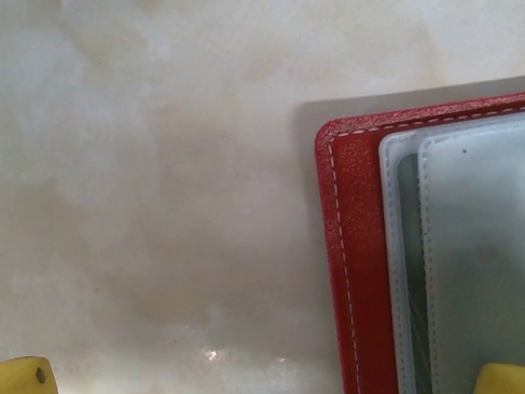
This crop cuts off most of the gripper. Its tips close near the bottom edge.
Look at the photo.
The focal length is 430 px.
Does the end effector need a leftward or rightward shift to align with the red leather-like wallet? right
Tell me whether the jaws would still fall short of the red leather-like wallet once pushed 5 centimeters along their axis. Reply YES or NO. NO.
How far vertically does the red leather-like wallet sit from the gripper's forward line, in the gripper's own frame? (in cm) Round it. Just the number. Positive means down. -5
